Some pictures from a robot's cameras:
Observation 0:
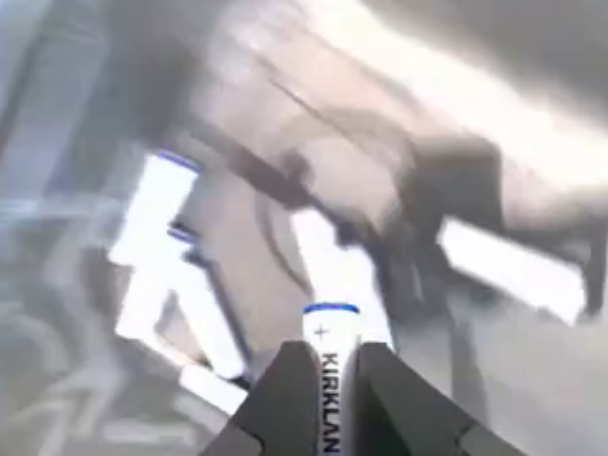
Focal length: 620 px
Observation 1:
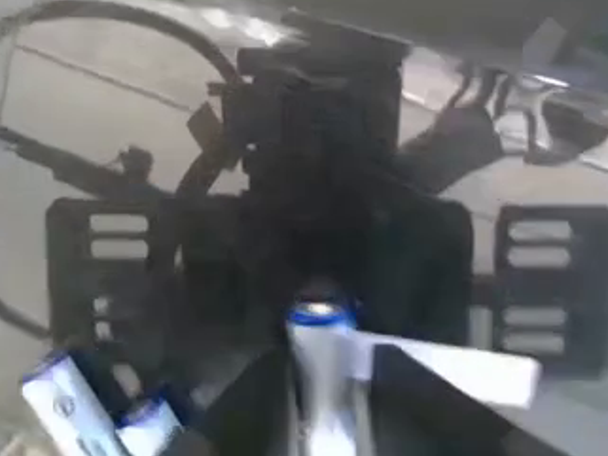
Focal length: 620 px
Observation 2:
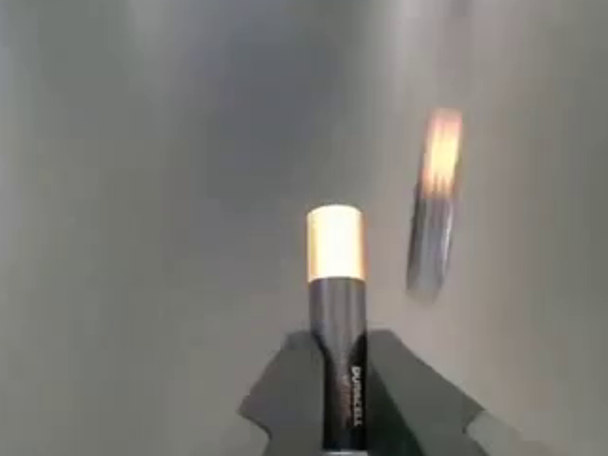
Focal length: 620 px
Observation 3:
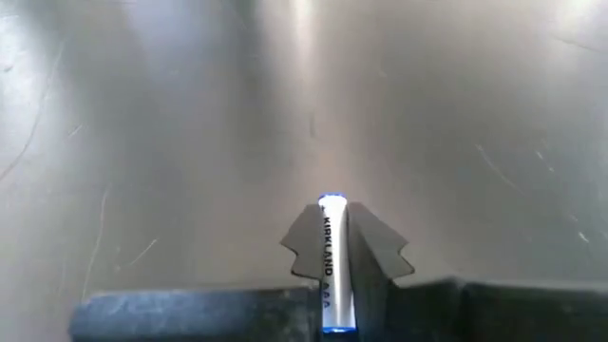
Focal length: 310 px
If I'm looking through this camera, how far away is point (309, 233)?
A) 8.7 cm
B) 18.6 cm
A
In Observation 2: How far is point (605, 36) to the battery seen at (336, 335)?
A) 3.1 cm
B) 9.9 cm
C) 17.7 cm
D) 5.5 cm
C
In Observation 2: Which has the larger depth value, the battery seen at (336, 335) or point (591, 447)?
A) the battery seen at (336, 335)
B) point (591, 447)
B
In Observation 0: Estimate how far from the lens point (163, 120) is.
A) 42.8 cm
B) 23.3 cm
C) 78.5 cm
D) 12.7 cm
B
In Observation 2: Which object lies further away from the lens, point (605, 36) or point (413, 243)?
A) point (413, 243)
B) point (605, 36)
B
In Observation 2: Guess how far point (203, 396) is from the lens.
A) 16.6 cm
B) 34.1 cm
A
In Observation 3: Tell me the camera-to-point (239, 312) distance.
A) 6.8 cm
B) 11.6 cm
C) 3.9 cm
C
